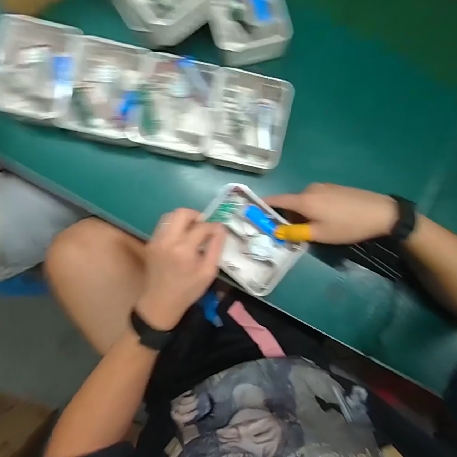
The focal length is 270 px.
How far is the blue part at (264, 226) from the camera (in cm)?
35.8
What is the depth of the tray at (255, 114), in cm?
38.2
